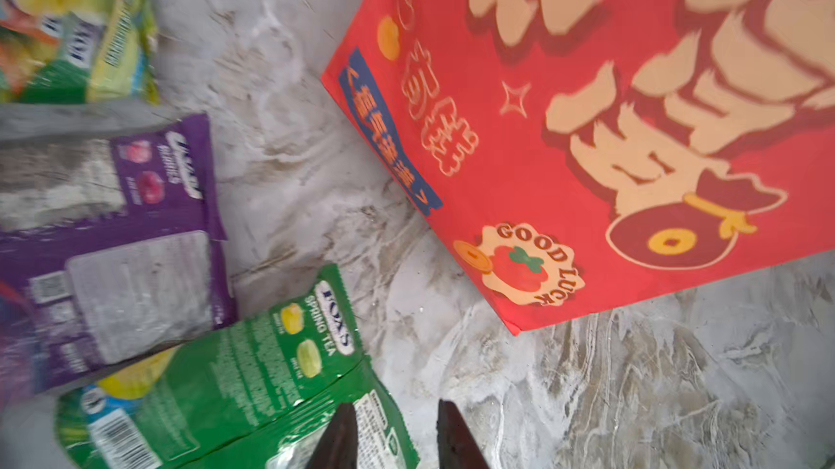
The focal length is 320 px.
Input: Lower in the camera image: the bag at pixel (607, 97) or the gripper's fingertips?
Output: the gripper's fingertips
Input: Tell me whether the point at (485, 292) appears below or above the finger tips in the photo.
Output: above
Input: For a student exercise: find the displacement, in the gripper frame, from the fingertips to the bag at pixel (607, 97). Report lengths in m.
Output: right 0.074 m, up 0.077 m and forward 0.063 m
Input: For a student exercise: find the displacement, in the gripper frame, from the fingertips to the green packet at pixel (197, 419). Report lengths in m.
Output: left 0.098 m, down 0.058 m and forward 0.040 m
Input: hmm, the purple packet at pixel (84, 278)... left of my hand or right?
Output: left
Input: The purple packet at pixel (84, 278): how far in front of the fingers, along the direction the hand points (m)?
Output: 0.070 m
